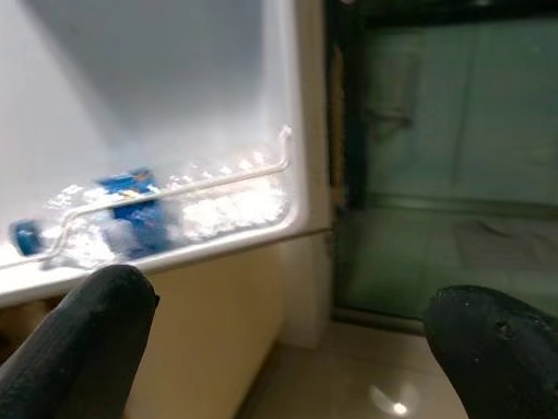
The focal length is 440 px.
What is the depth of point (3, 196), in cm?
39.7
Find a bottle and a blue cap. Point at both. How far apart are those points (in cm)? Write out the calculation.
Bottle: pixel (127, 232), depth: about 34.8 cm
Blue cap: pixel (23, 230), depth: about 35.9 cm
Offset in the image plane: about 8.8 cm
Depth offset = 35.9 - 34.8 = 1.1 cm
Distance = sqrt(offset in the image plane^2 + depth offset^2) = sqrt(8.8^2 + 1.1^2) = 8.9 cm
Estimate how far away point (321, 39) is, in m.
0.332
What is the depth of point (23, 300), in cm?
38.7
